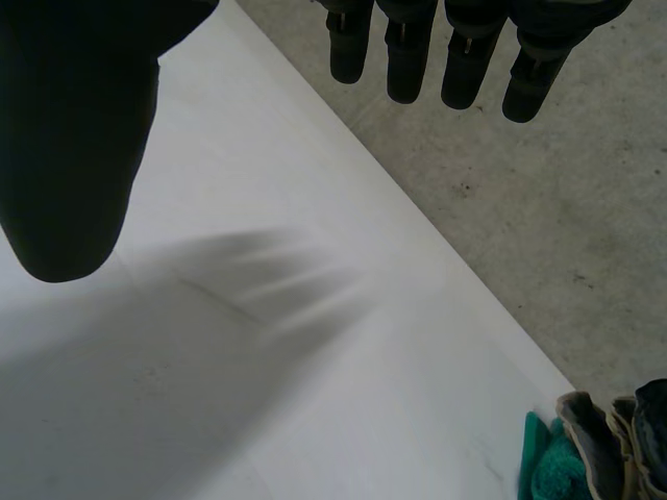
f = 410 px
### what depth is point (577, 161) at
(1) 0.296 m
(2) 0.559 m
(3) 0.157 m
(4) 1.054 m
(2) 0.559 m

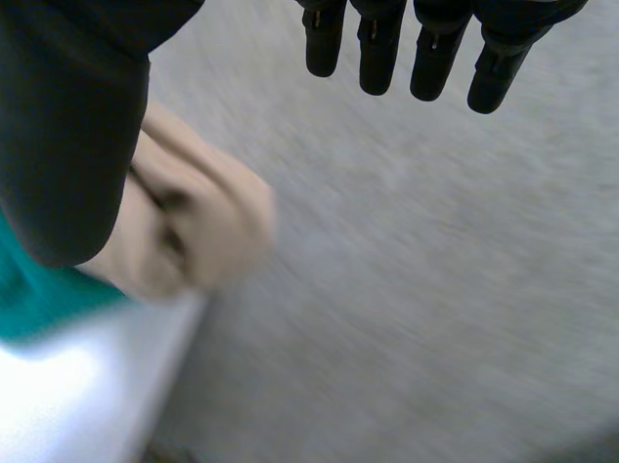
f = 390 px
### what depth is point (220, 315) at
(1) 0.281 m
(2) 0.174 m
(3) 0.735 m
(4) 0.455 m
(3) 0.735 m

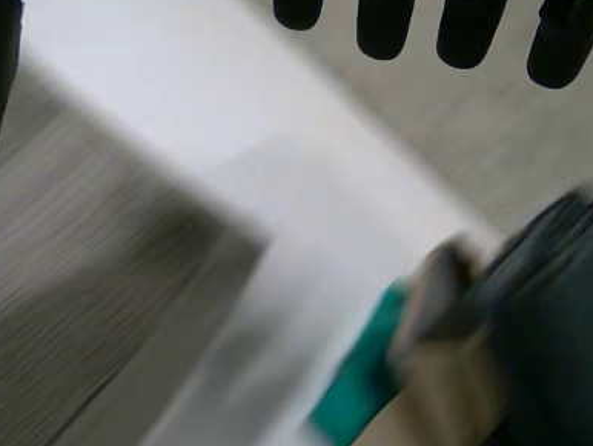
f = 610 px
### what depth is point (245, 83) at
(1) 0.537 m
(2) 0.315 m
(1) 0.537 m

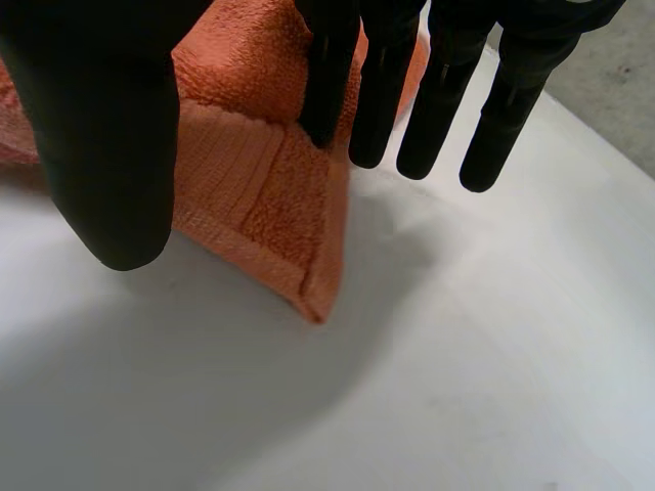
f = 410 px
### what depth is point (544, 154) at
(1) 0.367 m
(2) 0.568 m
(1) 0.367 m

